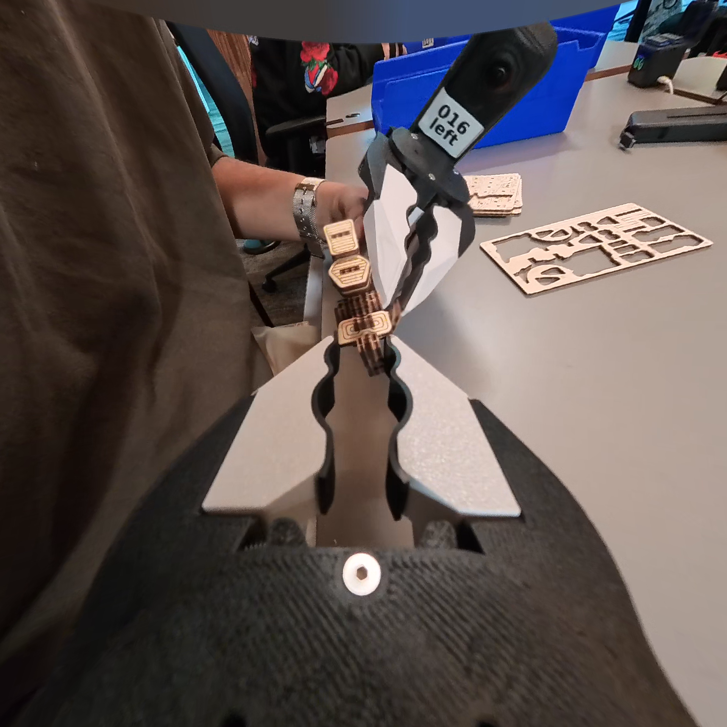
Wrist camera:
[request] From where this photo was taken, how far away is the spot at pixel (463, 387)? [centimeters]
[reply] 21.4
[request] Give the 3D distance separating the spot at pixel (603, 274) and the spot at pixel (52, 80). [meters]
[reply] 0.379
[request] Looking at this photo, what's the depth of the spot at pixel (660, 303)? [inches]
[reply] 9.1
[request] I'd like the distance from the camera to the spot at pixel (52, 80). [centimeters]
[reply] 15.0
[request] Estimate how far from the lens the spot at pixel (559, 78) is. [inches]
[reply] 16.3
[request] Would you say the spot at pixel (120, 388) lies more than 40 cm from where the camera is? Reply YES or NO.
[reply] NO
